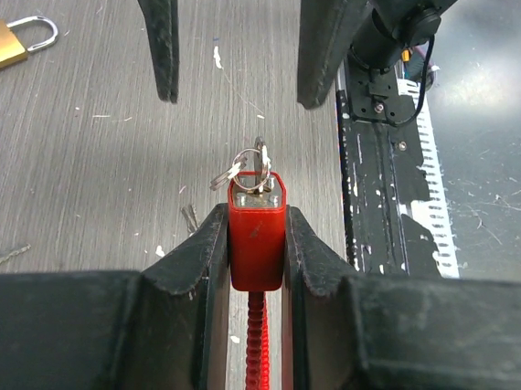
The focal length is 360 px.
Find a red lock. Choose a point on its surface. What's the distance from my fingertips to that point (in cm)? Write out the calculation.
Where the fingertips would meet: pixel (253, 213), depth ≈ 14.9 cm
Red lock: pixel (255, 216), depth ≈ 11.1 cm
Ahead = object depth - fingertip depth = 11.1 - 14.9 = -3.8 cm
Right of the fingertips ≈ 0.1 cm
Down from the fingertips ≈ -0.3 cm
Straight-line distance = sqrt(ahead^2 + right^2 + down^2) = sqrt((-3.8)^2 + 0.1^2 + (-0.3)^2) = 3.8 cm
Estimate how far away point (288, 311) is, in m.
0.09
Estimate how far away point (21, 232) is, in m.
0.32
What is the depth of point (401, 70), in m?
0.49
